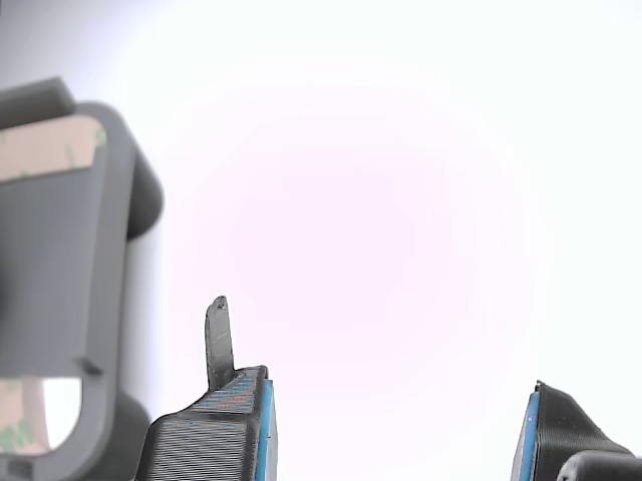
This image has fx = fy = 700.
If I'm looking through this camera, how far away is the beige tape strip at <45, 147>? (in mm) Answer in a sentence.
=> From the viewpoint of this photo, the beige tape strip at <45, 147> is 273 mm away.
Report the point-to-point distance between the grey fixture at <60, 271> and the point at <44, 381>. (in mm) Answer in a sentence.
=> The real-world distance between the grey fixture at <60, 271> and the point at <44, 381> is approximately 46 mm.
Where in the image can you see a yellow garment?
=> I can't tell, because I don't see any yellow garment.
